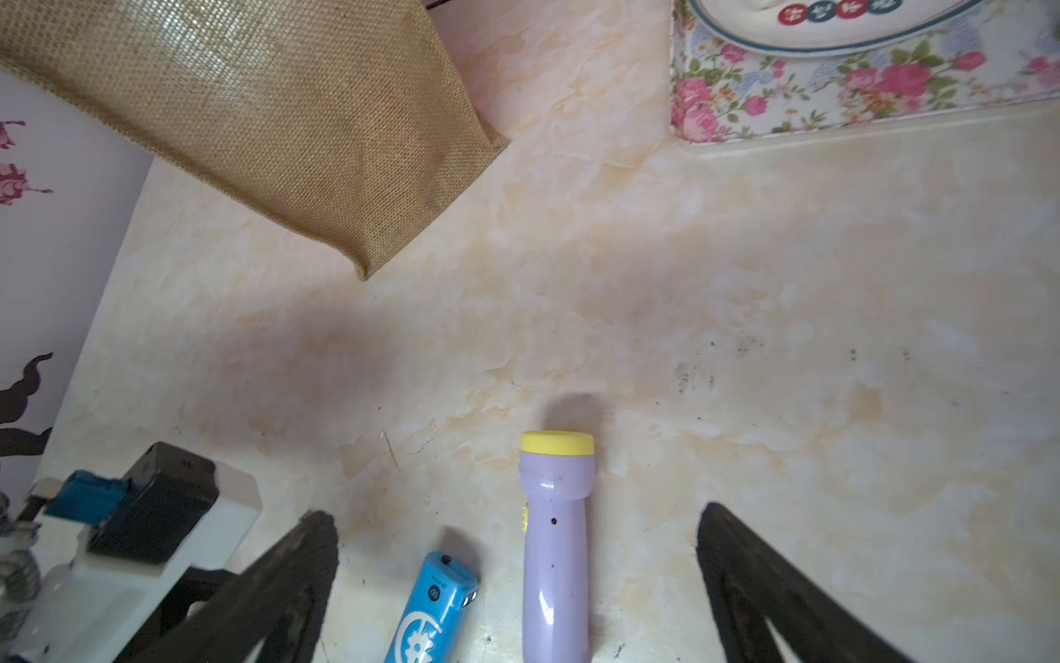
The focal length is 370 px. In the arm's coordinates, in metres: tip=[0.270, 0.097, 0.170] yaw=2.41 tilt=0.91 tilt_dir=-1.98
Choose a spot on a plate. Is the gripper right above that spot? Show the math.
Plate: pixel (807, 29)
Spot straight below the gripper: (615, 499)
Error right in the image ≈ 0.163 m
Error up in the image ≈ 0.287 m
Image right, in the arm's axes = (cos(yaw), sin(yaw)) = (cos(2.41), sin(2.41)) = (-0.744, 0.668)
Image up, in the arm's axes = (-sin(yaw), cos(yaw)) = (-0.668, -0.744)
Move = error right × image right + error up × image up = 0.163 × (-0.744, 0.668) + 0.287 × (-0.668, -0.744) = (-0.313, -0.105) m
New position = tip + move = (0.270, 0.097) + (-0.313, -0.105) = (-0.043, -0.008) m
Distance to move = √((-0.313)² + (-0.105)²) = 0.330 m
Lined up (within 0.02 m)? 0.330 ≥ 0.02, so no
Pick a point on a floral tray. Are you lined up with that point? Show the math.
Floral tray: pixel (719, 104)
Spot straight below the gripper: (615, 499)
Error right in the image ≈ 0.102 m
Error up in the image ≈ 0.255 m
Image right, in the arm's axes = (cos(yaw), sin(yaw)) = (cos(2.41), sin(2.41)) = (-0.744, 0.668)
Image up, in the arm's axes = (-sin(yaw), cos(yaw)) = (-0.668, -0.744)
Move = error right × image right + error up × image up = 0.102 × (-0.744, 0.668) + 0.255 × (-0.668, -0.744) = (-0.246, -0.122) m
New position = tip + move = (0.270, 0.097) + (-0.246, -0.122) = (0.024, -0.025) m
Distance to move = √((-0.246)² + (-0.122)²) = 0.275 m
Lined up (within 0.02 m)? 0.275 ≥ 0.02, so no
